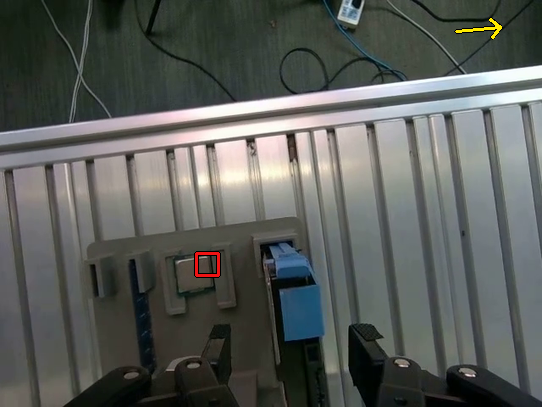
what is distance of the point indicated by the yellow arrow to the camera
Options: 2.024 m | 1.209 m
1.209 m
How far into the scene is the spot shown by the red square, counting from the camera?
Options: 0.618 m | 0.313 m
0.313 m
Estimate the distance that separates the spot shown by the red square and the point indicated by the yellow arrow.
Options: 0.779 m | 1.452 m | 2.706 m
1.452 m
